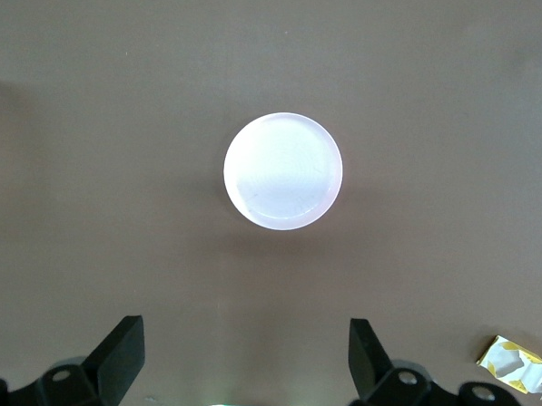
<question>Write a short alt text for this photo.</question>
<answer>A round white object sits on a plain grey-brown surface, with two black gripper fingers at the bottom edge.</answer>
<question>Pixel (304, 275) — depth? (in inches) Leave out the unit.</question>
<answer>23.9</answer>
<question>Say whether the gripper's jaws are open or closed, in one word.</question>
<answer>Open</answer>
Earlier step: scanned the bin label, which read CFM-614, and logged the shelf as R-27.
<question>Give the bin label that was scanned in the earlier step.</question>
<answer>CFM-614</answer>
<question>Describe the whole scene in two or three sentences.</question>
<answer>A bright white, round object rests on a plain grey-brown surface with soft shadows and reflections. Two black gripper fingers reach in from the bottom of the view. Part of a white and yellow item shows near the lower right edge.</answer>
